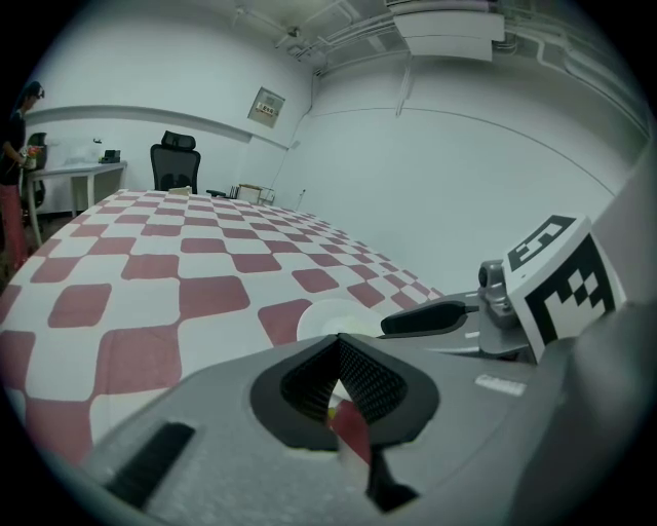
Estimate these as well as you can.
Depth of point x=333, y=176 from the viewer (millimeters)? 1755 mm
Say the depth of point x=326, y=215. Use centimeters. 183.9 cm
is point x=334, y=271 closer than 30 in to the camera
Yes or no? yes
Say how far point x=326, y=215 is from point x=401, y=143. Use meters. 1.128 m
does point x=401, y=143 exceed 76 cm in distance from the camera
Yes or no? yes
